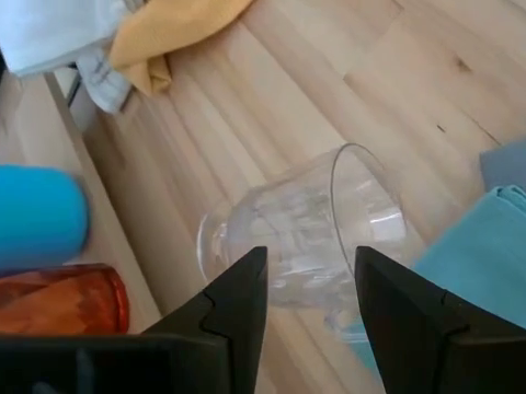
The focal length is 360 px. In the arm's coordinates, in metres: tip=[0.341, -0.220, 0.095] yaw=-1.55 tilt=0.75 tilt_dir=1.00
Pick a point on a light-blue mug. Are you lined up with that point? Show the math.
Light-blue mug: pixel (12, 212)
Spot straight below the gripper: (416, 239)
Gap right in the picture ≈ -0.236 m
Gap up in the picture ≈ 0.013 m
Picture right, in the arm's axes = (cos(yaw), sin(yaw)) = (cos(-1.55), sin(-1.55)) = (0.021, -1.000)
Picture up, in the arm's axes = (-sin(yaw), cos(yaw)) = (1.000, 0.021)
Move = gap right × picture right + gap up × picture up = -0.236 × (0.021, -1.000) + 0.013 × (1.000, 0.021) = (0.008, 0.236) m
New position = tip + move = (0.341, -0.220) + (0.008, 0.236) = (0.349, 0.016) m
Length of the move = √(0.008² + 0.236²) = 0.236 m
Lined up (within 0.02 m)? 0.236 ≥ 0.02, so no
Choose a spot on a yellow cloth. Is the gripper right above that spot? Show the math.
Yellow cloth: pixel (170, 23)
Spot straight below the gripper: (416, 239)
Gap right in the picture ≈ -0.152 m
Gap up in the picture ≈ 0.145 m
Picture right, in the arm's axes = (cos(yaw), sin(yaw)) = (cos(-1.55), sin(-1.55)) = (0.021, -1.000)
Picture up, in the arm's axes = (-sin(yaw), cos(yaw)) = (1.000, 0.021)
Move = gap right × picture right + gap up × picture up = -0.152 × (0.021, -1.000) + 0.145 × (1.000, 0.021) = (0.142, 0.155) m
New position = tip + move = (0.341, -0.220) + (0.142, 0.155) = (0.483, -0.065) m
Length of the move = √(0.142² + 0.155²) = 0.210 m
Lined up (within 0.02 m)? 0.210 ≥ 0.02, so no
